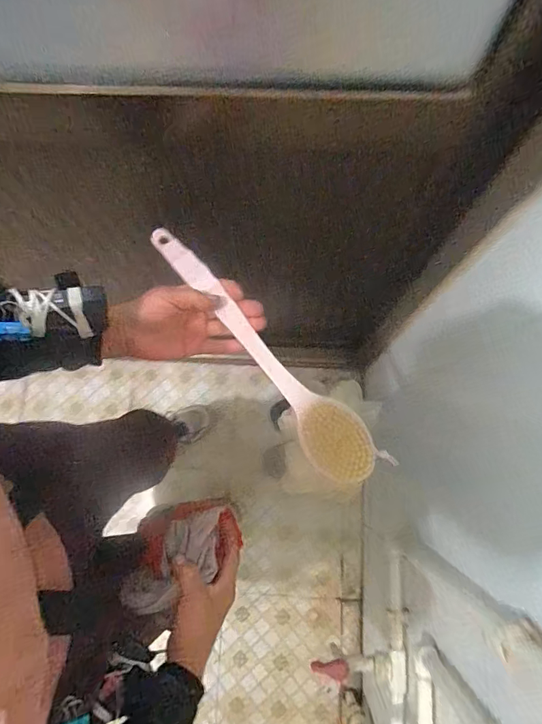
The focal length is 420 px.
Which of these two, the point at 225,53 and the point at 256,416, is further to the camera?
the point at 256,416

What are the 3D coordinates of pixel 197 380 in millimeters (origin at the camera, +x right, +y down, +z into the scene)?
(-218, 56, 1240)

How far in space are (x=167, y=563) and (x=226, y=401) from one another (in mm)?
783

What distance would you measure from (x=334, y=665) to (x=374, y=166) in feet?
2.498

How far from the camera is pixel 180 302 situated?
40.5 cm

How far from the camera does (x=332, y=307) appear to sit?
584 mm

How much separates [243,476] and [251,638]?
0.413 metres

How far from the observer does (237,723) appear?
3.495ft

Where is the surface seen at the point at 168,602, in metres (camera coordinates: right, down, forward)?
(-0.104, 0.245, 0.424)

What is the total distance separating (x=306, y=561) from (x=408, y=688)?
43.5 cm

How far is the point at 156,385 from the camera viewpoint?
4.143ft

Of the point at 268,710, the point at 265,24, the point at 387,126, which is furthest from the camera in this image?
the point at 268,710

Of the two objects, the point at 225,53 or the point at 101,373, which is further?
the point at 101,373

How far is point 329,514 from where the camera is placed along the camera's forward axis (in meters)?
1.116

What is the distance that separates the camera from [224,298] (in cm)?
42.4

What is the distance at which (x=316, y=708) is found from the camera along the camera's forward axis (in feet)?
3.485

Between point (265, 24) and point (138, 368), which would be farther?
point (138, 368)

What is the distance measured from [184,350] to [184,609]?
0.858ft

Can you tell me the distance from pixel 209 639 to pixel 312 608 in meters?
0.805

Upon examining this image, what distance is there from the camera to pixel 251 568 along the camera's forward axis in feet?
3.666

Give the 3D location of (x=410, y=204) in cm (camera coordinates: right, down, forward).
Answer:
(15.0, -16.9, 44.6)

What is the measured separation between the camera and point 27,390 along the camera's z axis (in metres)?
1.274

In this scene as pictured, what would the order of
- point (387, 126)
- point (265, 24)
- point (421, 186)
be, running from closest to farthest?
point (265, 24)
point (387, 126)
point (421, 186)
